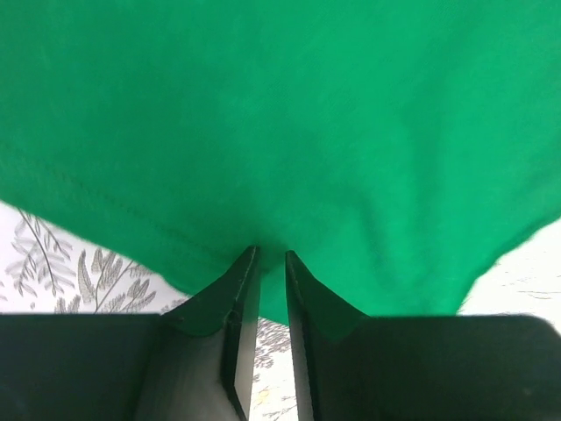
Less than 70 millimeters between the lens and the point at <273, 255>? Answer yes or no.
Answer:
no
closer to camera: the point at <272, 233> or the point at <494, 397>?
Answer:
the point at <494, 397>
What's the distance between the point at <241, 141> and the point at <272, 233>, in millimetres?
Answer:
approx. 44 millimeters
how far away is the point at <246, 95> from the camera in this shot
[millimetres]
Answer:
approx. 116 millimeters
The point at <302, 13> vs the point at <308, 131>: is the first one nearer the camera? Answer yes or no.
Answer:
yes
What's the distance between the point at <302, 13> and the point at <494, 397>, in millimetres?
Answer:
approx. 110 millimeters
